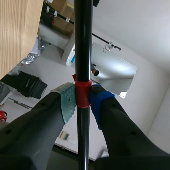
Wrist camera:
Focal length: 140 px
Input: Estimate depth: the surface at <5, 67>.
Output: Roughly 346 millimeters.
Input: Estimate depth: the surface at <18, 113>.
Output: Roughly 2271 millimeters.
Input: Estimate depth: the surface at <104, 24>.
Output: Roughly 2079 millimeters.
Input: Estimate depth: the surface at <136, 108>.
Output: Roughly 2459 millimeters.
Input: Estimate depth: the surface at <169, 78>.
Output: Roughly 2532 millimeters.
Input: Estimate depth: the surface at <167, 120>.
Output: Roughly 2194 millimeters.
